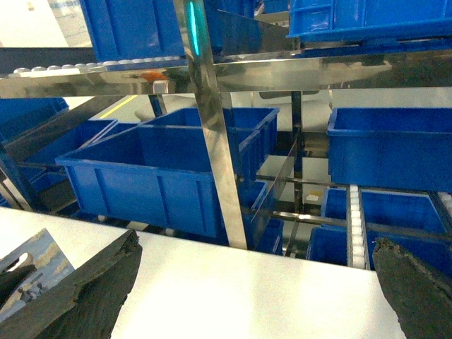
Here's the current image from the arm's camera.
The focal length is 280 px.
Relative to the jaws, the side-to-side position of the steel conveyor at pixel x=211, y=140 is 4.2 centimetres left.
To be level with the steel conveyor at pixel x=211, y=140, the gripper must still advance 30.6 centimetres.
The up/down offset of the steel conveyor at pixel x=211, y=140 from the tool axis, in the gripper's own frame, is 9.4 centimetres down.
